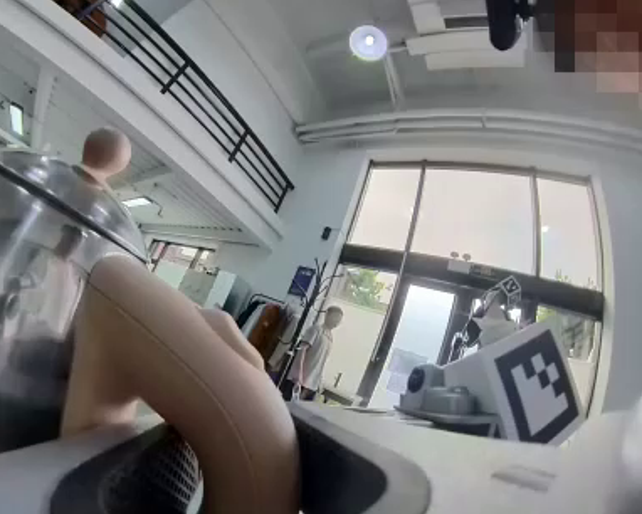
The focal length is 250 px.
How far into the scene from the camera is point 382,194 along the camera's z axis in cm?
428.9

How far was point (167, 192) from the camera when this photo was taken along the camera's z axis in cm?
375.0

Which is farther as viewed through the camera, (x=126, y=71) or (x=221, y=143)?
(x=221, y=143)

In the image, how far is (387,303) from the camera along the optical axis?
344.8 centimetres

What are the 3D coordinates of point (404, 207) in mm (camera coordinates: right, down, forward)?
(1289, -760, 4041)

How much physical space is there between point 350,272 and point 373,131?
240.9 cm

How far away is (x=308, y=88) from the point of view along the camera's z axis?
4.477 metres

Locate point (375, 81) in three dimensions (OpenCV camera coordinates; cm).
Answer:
(109.2, -302.5, 417.8)

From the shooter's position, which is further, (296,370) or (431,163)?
(431,163)

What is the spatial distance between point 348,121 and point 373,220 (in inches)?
70.56

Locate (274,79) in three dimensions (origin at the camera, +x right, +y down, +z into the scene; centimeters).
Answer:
(-60.1, -301.5, 387.6)

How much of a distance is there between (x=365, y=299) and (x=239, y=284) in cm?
185.7

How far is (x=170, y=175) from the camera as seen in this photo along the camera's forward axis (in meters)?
2.942

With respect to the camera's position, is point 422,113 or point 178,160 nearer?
point 178,160

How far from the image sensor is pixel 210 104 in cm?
294.5

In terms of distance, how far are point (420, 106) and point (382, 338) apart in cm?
377.7

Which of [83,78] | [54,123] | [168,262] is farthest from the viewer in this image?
[168,262]

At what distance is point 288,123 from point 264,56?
1.253 metres

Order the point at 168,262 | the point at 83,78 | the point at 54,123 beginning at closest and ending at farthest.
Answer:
1. the point at 83,78
2. the point at 54,123
3. the point at 168,262

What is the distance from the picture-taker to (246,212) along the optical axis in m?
3.512

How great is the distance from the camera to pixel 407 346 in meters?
3.154

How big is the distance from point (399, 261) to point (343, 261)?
787mm

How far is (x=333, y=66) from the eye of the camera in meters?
4.100
